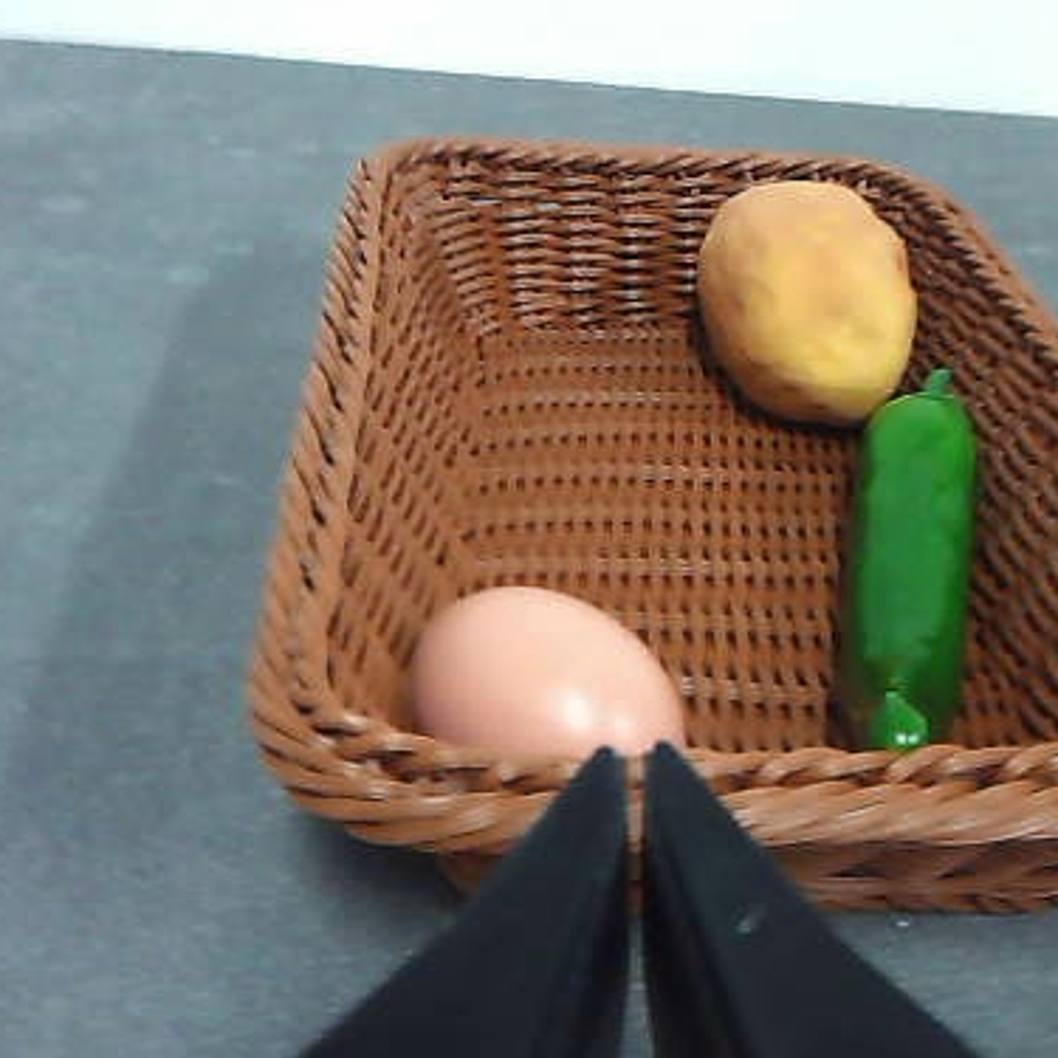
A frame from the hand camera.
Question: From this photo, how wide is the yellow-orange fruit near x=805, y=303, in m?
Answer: roughly 0.065 m

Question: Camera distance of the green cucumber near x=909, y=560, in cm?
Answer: roughly 29.6 cm

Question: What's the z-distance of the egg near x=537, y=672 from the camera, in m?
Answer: roughly 0.235 m

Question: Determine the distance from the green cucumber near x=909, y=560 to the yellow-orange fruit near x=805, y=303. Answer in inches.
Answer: roughly 3.8 in

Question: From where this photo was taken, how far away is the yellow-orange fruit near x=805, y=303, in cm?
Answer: roughly 36.4 cm

